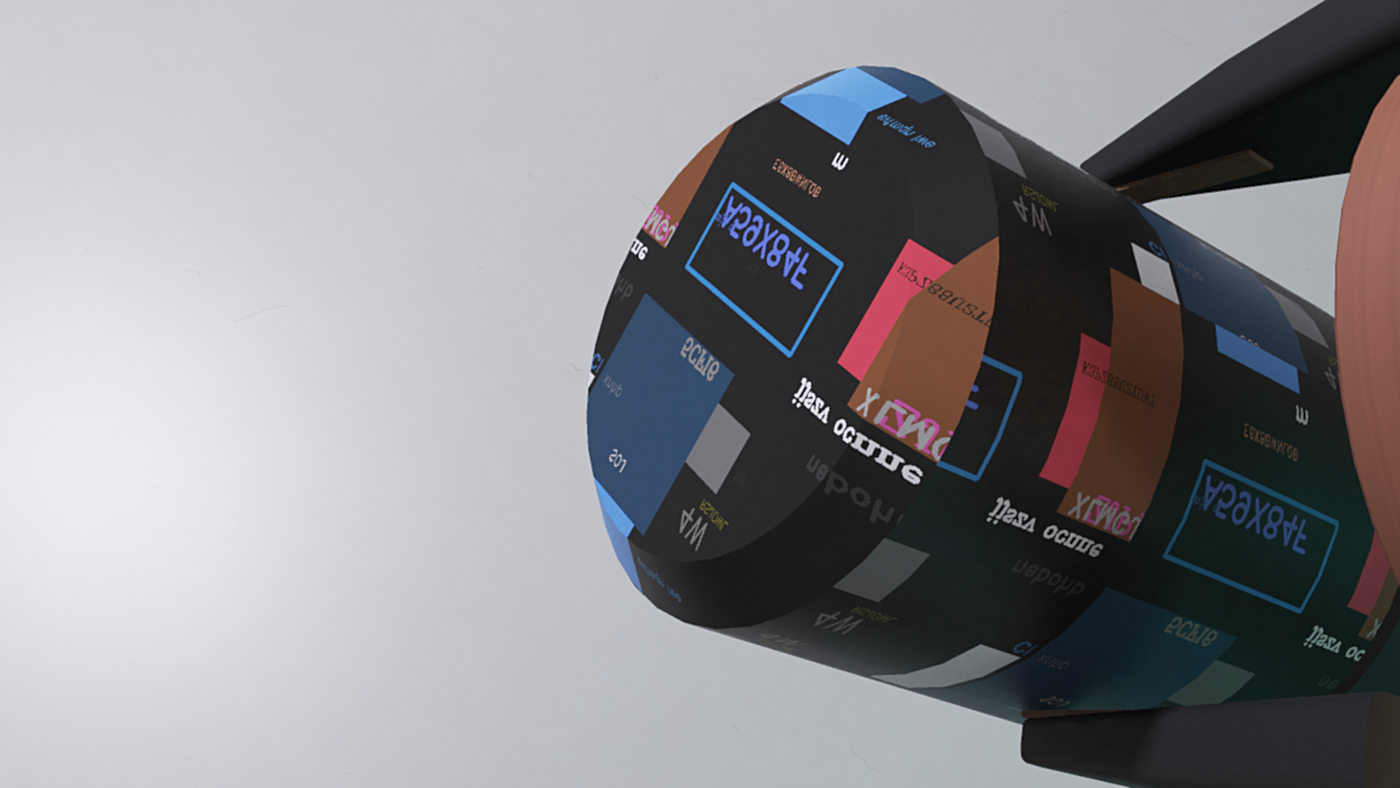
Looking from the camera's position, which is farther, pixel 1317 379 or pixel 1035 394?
pixel 1317 379

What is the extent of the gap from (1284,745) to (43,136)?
1.073 meters

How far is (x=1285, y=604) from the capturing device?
0.215m

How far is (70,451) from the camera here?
1.048 metres

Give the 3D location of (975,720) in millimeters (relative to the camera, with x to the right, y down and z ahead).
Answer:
(151, 179, 999)

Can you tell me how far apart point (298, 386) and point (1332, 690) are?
0.897m

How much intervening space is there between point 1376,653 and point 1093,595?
5.4 centimetres

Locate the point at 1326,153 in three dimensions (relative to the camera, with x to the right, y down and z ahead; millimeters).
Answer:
(75, -29, 217)

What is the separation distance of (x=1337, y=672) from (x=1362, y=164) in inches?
3.23

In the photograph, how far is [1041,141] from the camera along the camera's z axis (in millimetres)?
1141

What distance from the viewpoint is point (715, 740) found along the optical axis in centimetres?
99.1

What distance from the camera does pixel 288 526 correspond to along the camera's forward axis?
103.3cm

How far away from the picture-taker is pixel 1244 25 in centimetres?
117.7

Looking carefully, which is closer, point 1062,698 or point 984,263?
point 984,263

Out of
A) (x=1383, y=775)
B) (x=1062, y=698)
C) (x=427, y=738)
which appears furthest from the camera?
(x=427, y=738)

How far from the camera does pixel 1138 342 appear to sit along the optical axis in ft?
0.641

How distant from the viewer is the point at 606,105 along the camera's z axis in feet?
3.753

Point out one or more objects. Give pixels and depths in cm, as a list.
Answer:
- jar [977, 423]: 18.1 cm
